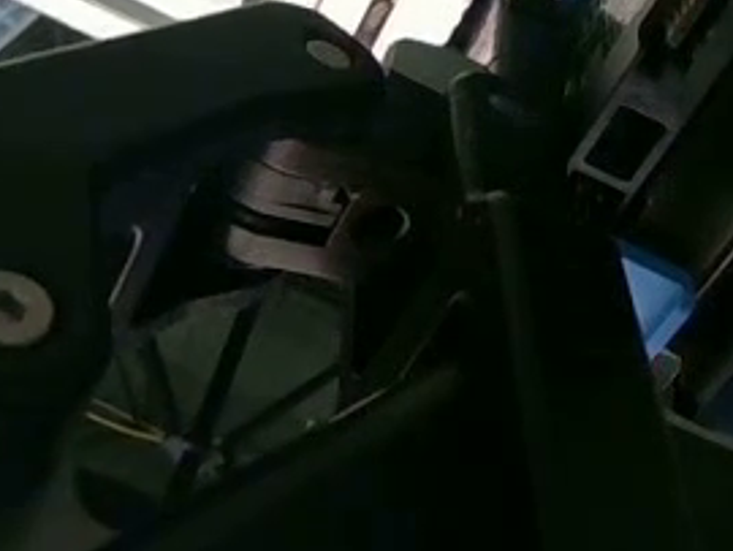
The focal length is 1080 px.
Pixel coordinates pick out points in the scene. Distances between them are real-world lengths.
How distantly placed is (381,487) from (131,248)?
3.4 cm

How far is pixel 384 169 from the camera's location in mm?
109

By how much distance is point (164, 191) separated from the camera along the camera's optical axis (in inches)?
3.73

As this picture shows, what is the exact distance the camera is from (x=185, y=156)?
94 mm

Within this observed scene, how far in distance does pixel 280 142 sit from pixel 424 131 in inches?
0.73

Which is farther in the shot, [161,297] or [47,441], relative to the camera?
[161,297]

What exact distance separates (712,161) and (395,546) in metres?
0.058

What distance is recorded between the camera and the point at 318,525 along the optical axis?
72 millimetres

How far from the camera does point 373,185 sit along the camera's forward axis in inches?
4.31

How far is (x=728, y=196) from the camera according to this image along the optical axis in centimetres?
11.2

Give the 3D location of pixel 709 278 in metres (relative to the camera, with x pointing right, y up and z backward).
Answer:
(0.039, -0.001, -0.119)

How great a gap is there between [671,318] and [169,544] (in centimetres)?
7.0

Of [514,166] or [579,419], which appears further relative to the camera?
[514,166]

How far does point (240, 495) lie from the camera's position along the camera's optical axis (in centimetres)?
7.2

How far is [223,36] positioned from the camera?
0.105 meters

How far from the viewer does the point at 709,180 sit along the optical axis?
11.1 cm

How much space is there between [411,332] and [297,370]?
58.63 inches

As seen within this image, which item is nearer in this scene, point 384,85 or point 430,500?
point 430,500

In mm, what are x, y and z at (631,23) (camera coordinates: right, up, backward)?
(28, 27, -112)

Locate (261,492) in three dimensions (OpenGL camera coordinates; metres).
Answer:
(-0.006, -0.014, -0.073)
